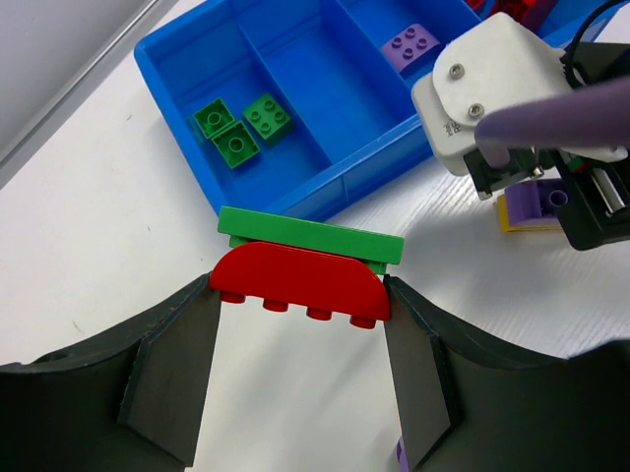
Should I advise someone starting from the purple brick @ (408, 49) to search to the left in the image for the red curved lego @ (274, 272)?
yes

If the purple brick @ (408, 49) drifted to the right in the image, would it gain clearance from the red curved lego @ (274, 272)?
yes

